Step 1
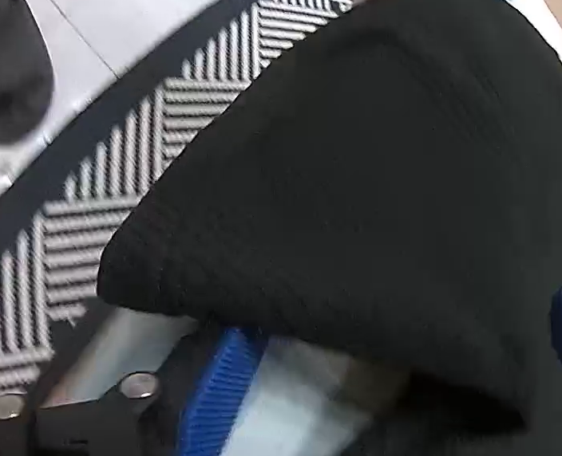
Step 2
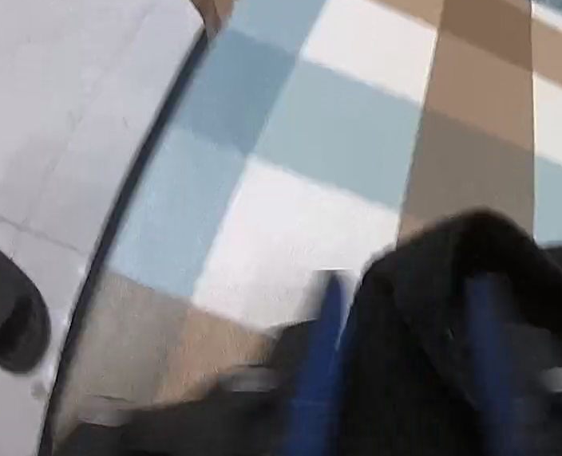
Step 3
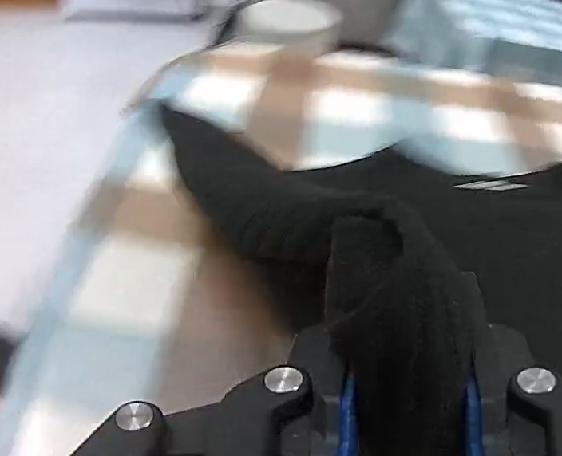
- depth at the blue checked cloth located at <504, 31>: 111.2 cm
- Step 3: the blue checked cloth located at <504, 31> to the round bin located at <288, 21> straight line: 70.9 cm
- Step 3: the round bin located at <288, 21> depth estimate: 150.9 cm
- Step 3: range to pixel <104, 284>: 31.7 cm
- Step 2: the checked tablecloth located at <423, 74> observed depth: 26.1 cm
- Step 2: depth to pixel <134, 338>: 17.6 cm
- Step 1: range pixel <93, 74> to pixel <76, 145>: 12.7 cm
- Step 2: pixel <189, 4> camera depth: 93.4 cm
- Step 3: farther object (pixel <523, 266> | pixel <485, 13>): pixel <485, 13>
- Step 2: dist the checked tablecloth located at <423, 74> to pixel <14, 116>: 75.2 cm
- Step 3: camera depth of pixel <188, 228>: 34.8 cm
